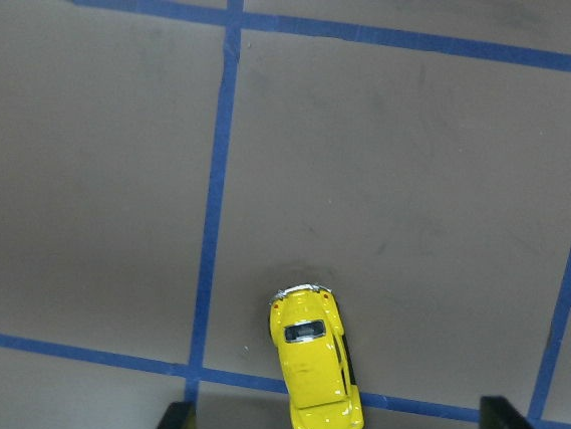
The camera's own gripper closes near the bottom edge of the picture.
(1) How far does the hand have to reach forward to get level with the yellow beetle car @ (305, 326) in centimeters? Number only.
Solution: 13.1
(2) Which side of the fingers is the yellow beetle car on, and how far over in centimeters? Number only. Positive means left.
Solution: 0.9
